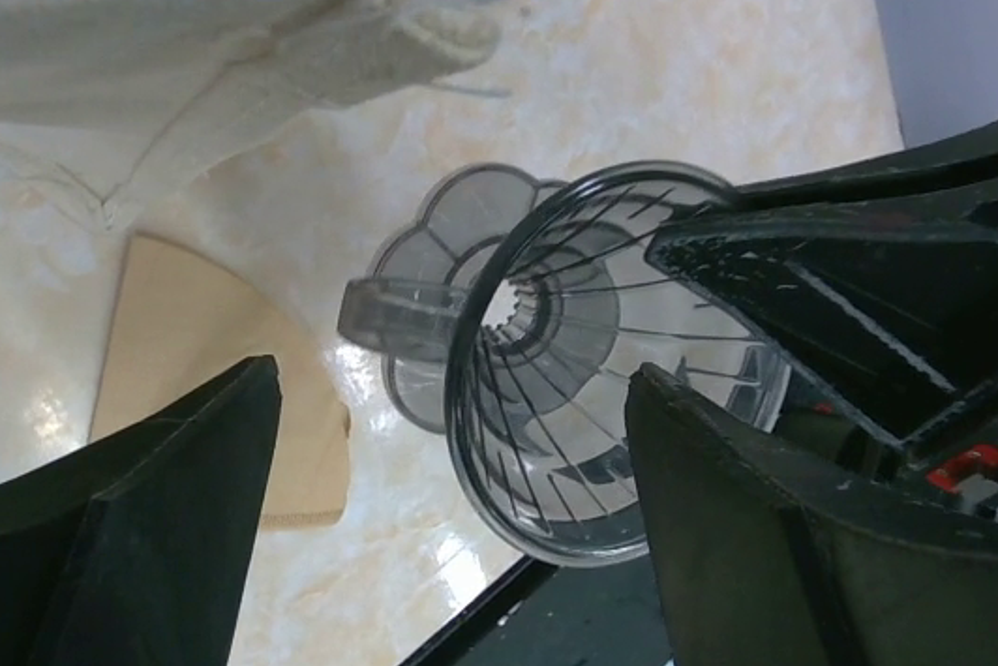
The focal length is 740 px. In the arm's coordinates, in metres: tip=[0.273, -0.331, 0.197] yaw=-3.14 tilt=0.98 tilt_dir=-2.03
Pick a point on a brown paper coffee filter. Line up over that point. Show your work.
Brown paper coffee filter: pixel (190, 319)
Going straight down, the gripper lands at: (387, 367)
Gap right in the image ≈ -0.010 m
Gap up in the image ≈ 0.002 m
Image right, in the arm's axes = (cos(yaw), sin(yaw)) = (cos(-3.14), sin(-3.14)) = (-1.000, -0.002)
Image up, in the arm's axes = (-sin(yaw), cos(yaw)) = (0.002, -1.000)
Move = gap right × image right + gap up × image up = -0.010 × (-1.000, -0.002) + 0.002 × (0.002, -1.000) = (0.010, -0.002) m
Target = tip + move = (0.273, -0.331) + (0.010, -0.002) = (0.283, -0.333) m
Length of the move = √(0.010² + (-0.002)²) = 0.010 m
Lined up to begin with (within 0.02 m)? 0.010 < 0.02, so yes
